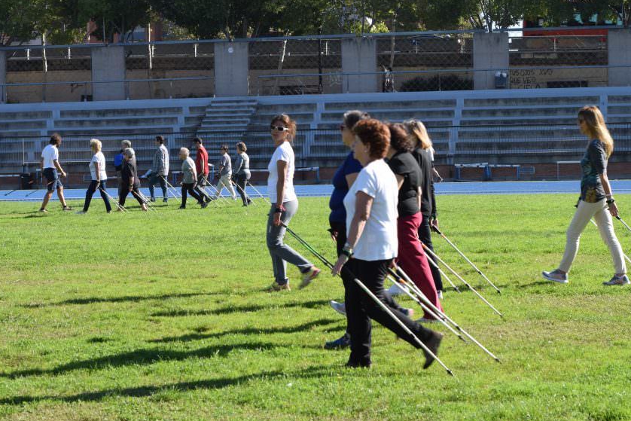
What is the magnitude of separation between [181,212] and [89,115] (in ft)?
66.6

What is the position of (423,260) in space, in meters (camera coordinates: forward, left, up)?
(8.72, -0.95, -0.44)

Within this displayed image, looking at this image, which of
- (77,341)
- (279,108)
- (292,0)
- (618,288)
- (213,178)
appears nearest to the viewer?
(77,341)

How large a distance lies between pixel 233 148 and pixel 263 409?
31561mm

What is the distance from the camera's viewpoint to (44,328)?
9322 mm

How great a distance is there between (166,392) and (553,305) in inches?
179

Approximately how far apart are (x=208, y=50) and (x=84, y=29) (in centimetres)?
1525

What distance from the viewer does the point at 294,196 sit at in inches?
432

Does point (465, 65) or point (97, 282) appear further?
point (465, 65)

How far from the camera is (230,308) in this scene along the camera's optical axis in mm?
10181

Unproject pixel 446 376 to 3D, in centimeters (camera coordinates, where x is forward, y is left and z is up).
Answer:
(700, -93, -118)

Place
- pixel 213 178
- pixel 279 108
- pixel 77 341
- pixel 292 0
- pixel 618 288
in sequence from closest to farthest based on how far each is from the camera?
pixel 77 341, pixel 618 288, pixel 213 178, pixel 279 108, pixel 292 0

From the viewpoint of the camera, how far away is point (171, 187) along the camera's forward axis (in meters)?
30.3

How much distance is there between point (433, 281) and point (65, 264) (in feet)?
23.0

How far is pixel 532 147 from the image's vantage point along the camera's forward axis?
1423 inches

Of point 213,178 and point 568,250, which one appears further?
point 213,178

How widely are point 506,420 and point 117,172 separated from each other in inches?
1023

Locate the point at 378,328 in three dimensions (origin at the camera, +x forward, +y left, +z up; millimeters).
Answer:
(8903, -566, -1065)

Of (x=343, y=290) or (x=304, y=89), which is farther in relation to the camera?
(x=304, y=89)

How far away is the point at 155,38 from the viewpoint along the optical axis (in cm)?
7413

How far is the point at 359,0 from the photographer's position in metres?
49.8

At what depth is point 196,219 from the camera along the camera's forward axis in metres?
21.1

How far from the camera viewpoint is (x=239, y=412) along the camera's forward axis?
633cm
